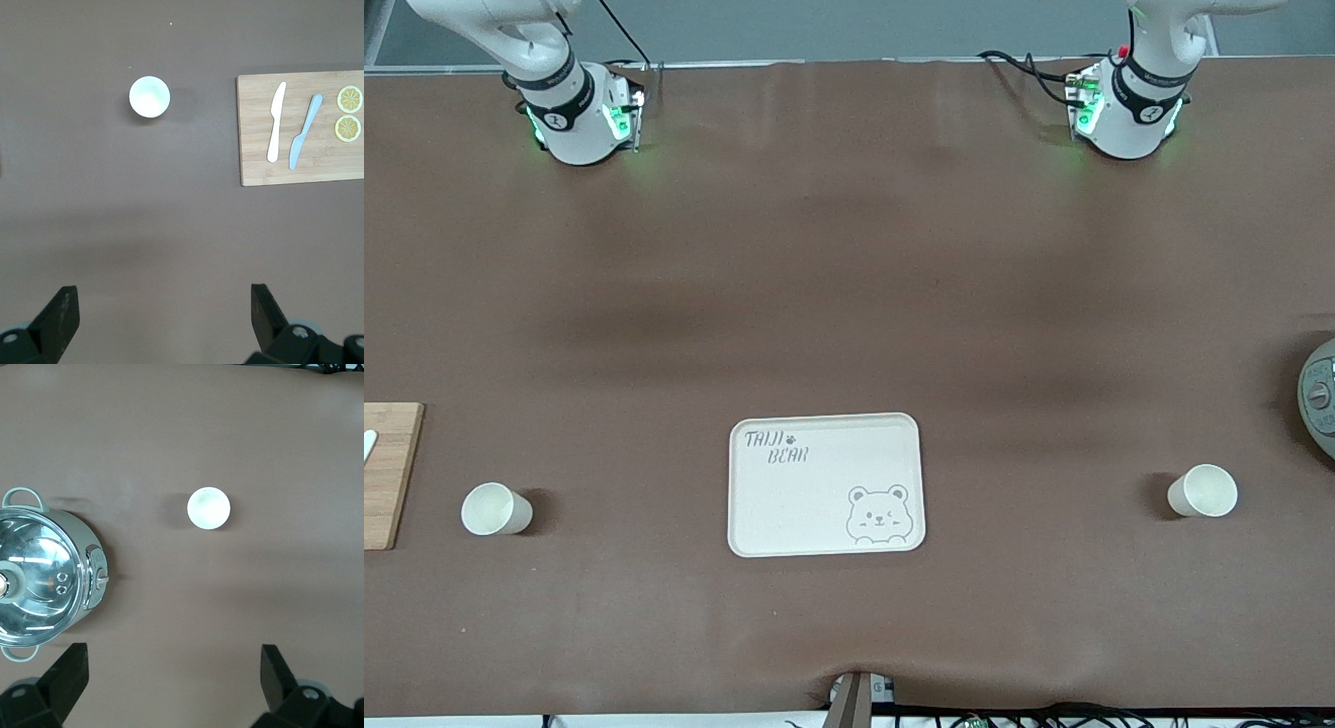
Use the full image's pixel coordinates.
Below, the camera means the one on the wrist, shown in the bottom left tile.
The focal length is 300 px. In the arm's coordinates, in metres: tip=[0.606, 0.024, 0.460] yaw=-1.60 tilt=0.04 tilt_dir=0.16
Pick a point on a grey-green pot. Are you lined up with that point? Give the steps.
Grey-green pot: pixel (23, 584)
Spot straight below the gripper: (190, 568)
Error right in the picture ≈ -0.267 m
Error up in the picture ≈ -0.004 m
Picture right, in the arm's axes = (cos(yaw), sin(yaw)) = (cos(-1.60), sin(-1.60)) = (-0.029, -1.000)
Picture up, in the arm's axes = (-sin(yaw), cos(yaw)) = (1.000, -0.029)
Move = error right * picture right + error up * picture up = -0.267 * (-0.029, -1.000) + (-0.004) * (1.000, -0.029) = (0.004, 0.267) m
New position = tip + move = (0.606, 0.024) + (0.004, 0.267) = (0.610, 0.291) m
Distance to move = sqrt(0.004^2 + 0.267^2) = 0.267 m
Lined up (within 0.02 m)? 0.267 >= 0.02, so no
